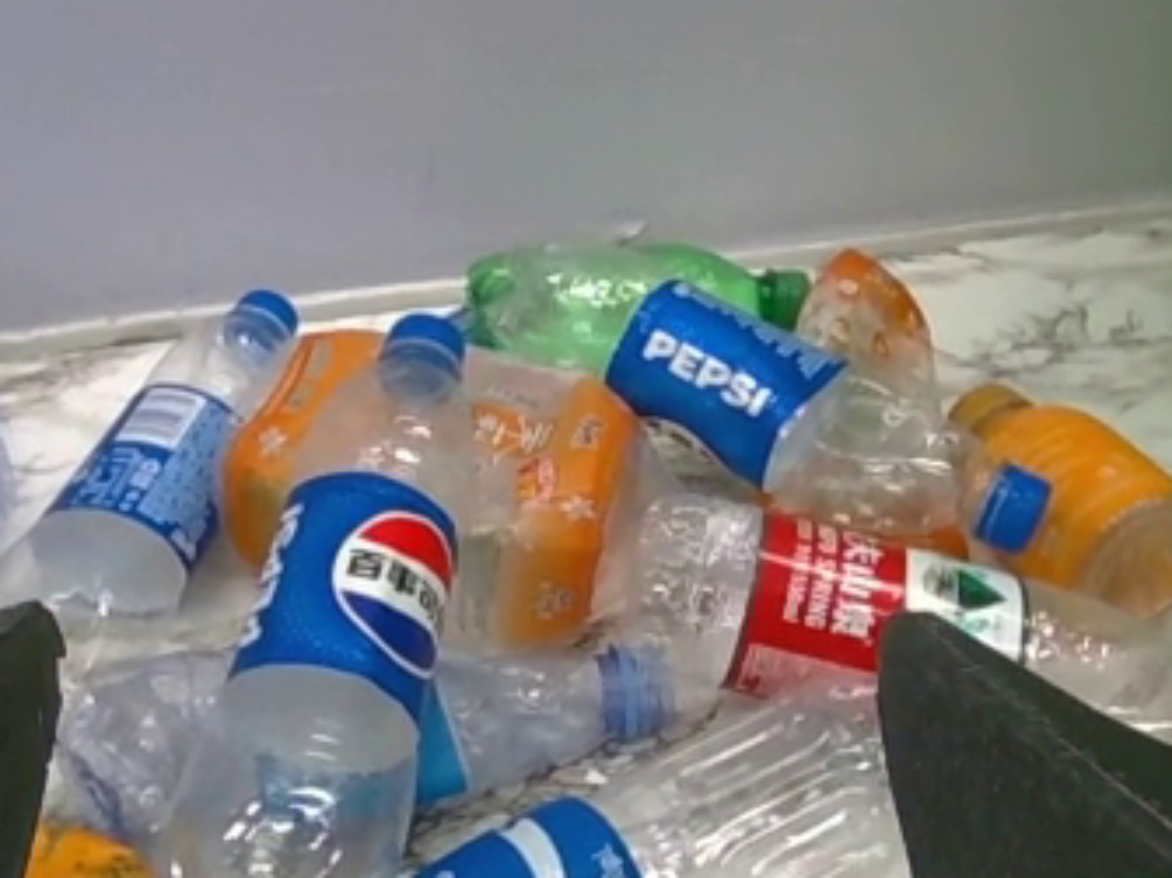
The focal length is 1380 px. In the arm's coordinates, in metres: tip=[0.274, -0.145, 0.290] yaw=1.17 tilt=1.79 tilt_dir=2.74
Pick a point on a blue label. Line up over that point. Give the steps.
Blue label: pixel (701, 365)
Where the gripper would land: below the image
Error right in the image: about 0.078 m
Error up in the image: about 0.335 m
Image right, in the arm's axes = (cos(yaw), sin(yaw)) = (cos(1.17), sin(1.17)) = (0.390, 0.921)
Image up, in the arm's axes = (-sin(yaw), cos(yaw)) = (-0.921, 0.390)
Move = error right * image right + error up * image up = 0.078 * (0.390, 0.921) + 0.335 * (-0.921, 0.390) = (-0.278, 0.202) m
Target = tip + move = (0.274, -0.145) + (-0.278, 0.202) = (-0.004, 0.057) m
Length of the move = sqrt((-0.278)^2 + 0.202^2) = 0.344 m
Lined up before moving (within 0.02 m)? 0.344 >= 0.02, so no
